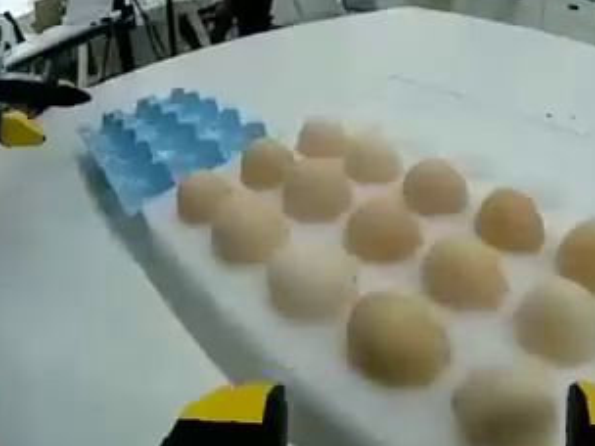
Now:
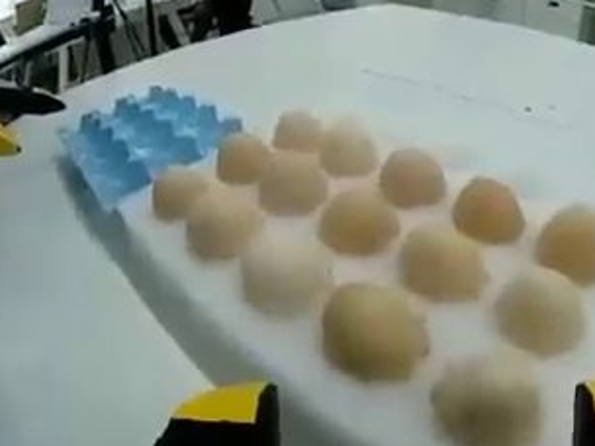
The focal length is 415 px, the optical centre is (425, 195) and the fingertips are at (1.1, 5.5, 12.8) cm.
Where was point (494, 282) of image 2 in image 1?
[514, 292]
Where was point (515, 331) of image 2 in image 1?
[534, 341]
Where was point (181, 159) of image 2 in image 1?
[204, 163]
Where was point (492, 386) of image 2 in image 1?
[510, 394]
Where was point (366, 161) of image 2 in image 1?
[390, 169]
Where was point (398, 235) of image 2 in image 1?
[421, 245]
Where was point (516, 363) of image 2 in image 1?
[534, 372]
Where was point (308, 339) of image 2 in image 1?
[332, 345]
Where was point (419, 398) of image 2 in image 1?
[441, 404]
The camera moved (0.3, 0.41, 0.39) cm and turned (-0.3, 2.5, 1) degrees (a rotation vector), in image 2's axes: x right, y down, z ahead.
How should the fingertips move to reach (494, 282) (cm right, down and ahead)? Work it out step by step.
In image 1: (514, 292)
Lens distortion: small
Without the rotation = (514, 292) rotated by (0.3, -2.5, -1) degrees = (497, 288)
Shift in y = 288 - 282 = 6 px, too small to triangulate
Depth by eye: about 19.5 cm
Right of the camera = (x - centre x) * depth / focal length = (494 - 425) * 19.5 / 415 = 3.2 cm
Down from the camera = (y - centre y) * depth / focal length = (282 - 195) * 19.5 / 415 = 4.1 cm
From the fingertips = (right, down, depth) - fingertips = (3.2, 4.1, 19.5) - (1.1, 5.5, 12.8) = (2.1, -1.4, 6.7) cm
Would closing now pinch that exact spot? no
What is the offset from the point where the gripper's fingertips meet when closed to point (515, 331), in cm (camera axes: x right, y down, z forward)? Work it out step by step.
In image 1: (534, 341)
Lens distortion: too large to triangulate
Depth by eye: about 16.7 cm
Right of the camera: about 3.8 cm
Down from the camera: about 5.8 cm
From the fingertips = (right, down, depth) - fingertips = (3.8, 5.8, 16.7) - (1.1, 5.5, 12.8) = (2.7, 0.3, 3.9) cm
Would closing now pinch that exact spot? no
